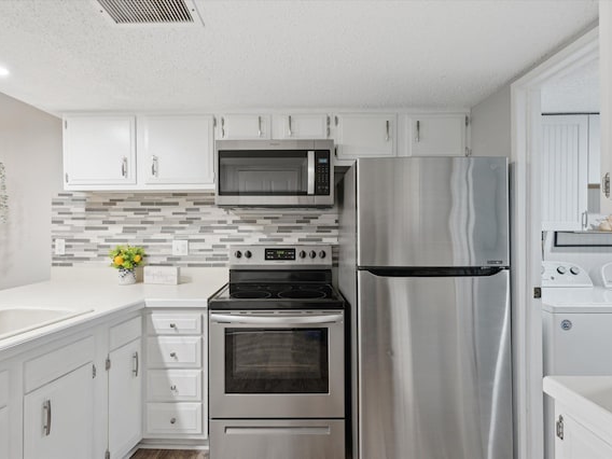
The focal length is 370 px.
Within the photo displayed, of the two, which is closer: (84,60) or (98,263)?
(84,60)

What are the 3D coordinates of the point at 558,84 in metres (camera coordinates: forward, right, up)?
(2.11, 1.40, 0.81)

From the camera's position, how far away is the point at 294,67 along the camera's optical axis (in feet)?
5.94

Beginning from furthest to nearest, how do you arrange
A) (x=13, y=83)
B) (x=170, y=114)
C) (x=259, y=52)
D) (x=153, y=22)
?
(x=170, y=114)
(x=13, y=83)
(x=259, y=52)
(x=153, y=22)

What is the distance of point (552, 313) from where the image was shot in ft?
6.57

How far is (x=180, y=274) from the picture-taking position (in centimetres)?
267

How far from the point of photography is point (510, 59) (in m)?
1.78

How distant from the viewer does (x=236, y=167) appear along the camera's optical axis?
7.49ft

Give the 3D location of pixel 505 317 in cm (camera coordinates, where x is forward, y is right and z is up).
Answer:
(188, 99, -44)

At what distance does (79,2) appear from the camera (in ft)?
4.14

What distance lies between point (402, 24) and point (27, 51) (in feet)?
5.34

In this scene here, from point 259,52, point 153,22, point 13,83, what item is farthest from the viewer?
point 13,83

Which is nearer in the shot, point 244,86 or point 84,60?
point 84,60

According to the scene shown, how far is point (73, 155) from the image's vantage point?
2.38 m

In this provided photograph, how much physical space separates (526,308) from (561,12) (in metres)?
1.32

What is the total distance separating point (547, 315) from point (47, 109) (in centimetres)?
327

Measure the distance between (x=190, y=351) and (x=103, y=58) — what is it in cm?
157

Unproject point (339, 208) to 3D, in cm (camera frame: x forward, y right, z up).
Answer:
(261, 24, 15)

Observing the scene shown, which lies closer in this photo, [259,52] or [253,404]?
[259,52]

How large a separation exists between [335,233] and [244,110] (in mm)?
1069

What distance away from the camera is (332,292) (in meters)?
2.31

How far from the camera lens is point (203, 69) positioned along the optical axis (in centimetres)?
182

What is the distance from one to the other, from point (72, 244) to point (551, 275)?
3.43 meters
